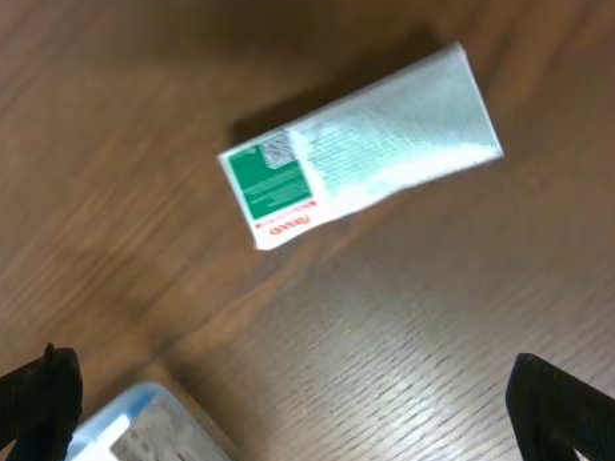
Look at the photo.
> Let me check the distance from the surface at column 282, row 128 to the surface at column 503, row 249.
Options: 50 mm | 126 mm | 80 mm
126 mm
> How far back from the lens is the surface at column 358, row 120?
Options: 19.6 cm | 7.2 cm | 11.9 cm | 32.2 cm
19.6 cm
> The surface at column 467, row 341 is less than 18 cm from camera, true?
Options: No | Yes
No
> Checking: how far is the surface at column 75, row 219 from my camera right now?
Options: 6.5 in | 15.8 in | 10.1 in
10.1 in
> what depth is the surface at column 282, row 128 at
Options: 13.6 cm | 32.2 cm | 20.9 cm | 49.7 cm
20.9 cm
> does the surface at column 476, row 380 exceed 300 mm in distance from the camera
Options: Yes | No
No
